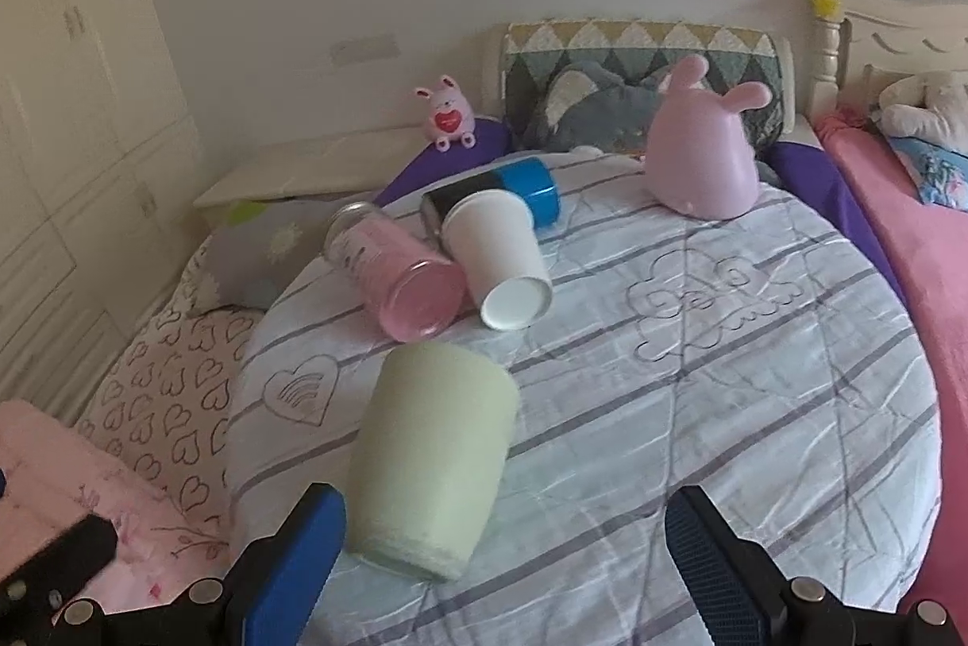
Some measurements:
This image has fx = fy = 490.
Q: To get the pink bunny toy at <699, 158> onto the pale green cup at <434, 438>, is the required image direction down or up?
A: down
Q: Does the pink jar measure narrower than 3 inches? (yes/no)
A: Yes.
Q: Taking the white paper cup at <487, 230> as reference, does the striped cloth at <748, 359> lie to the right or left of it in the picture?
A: right
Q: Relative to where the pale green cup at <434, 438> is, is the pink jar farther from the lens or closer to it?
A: farther
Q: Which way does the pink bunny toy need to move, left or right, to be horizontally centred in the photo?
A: left
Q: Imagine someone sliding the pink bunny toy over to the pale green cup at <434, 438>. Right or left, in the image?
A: left
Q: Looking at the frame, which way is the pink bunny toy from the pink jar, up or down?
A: up
